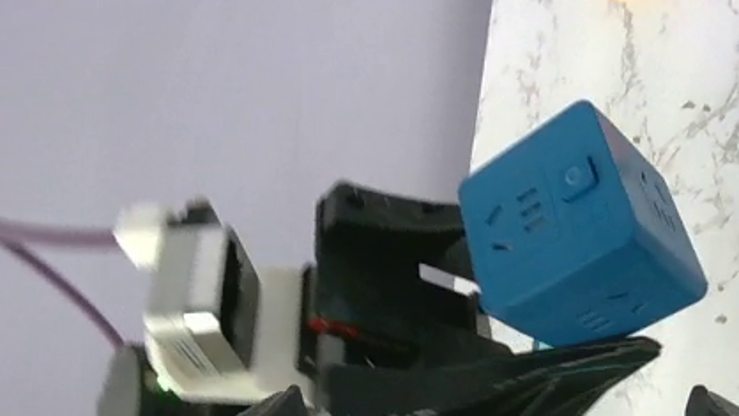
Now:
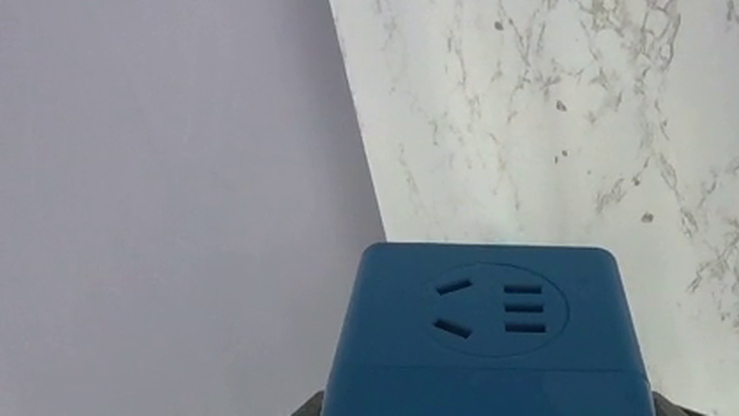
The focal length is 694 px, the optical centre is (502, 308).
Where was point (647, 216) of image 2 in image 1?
[722, 318]
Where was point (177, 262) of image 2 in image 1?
[273, 247]
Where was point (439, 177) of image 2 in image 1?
hidden
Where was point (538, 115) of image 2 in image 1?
hidden
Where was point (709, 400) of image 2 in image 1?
out of view
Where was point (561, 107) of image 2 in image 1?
hidden
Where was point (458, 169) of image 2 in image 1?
hidden
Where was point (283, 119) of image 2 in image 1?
[404, 163]
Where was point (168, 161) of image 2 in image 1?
[302, 162]
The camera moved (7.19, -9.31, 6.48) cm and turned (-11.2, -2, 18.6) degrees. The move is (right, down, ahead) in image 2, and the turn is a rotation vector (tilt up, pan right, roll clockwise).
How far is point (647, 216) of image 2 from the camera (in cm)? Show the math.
Same point in image 1: (722, 318)
Lens distortion: small
With the camera's turn undone = (722, 318) rotated by (11.2, 2, -18.6) degrees = (724, 104)
Parallax in y = 104 - 216 = -112 px
Pixels from centre = 104 - 308 = -204 px
Depth = (focal length · move down - pixels from centre · move ahead) / parallax = (694 · (-9.31) - (-204) · 6.48) / (-112) = (-6461.14 - (-1321.92)) / (-112) = -5139.22 / (-112) = 45.9 cm
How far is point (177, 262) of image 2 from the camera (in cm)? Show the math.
Same point in image 1: (273, 247)
Lens distortion: small
With the camera's turn undone = (273, 247) rotated by (11.2, 2, -18.6) degrees = (264, 185)
Parallax in x = 264 - 177 = 87 px
Pixels from centre = 264 - 502 = -238 px
Depth = (focal length · move right - pixels from centre · move ahead) / parallax = (694 · 7.19 - (-238) · 6.48) / 87 = (4989.86 - (-1542.24)) / 87 = 6532.1 / 87 = 75.1 cm
